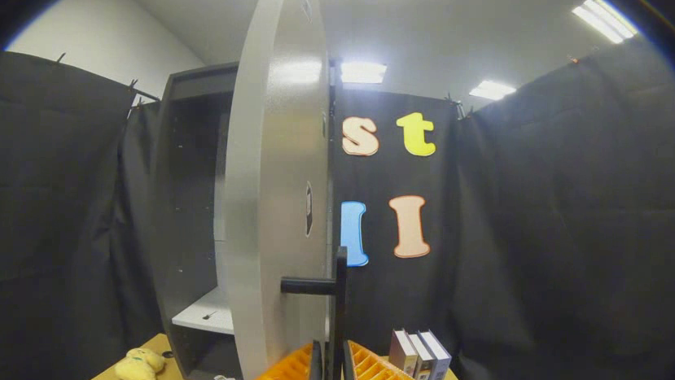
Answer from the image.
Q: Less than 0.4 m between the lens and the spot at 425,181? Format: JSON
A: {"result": false}
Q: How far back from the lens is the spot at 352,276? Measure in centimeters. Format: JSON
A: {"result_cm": 92.0}
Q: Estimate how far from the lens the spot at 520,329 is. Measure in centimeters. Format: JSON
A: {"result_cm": 62.3}
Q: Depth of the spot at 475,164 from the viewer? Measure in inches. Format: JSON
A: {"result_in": 38.5}
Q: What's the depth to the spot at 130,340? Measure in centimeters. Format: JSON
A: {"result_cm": 71.4}
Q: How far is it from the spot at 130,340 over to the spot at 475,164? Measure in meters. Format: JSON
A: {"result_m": 1.717}
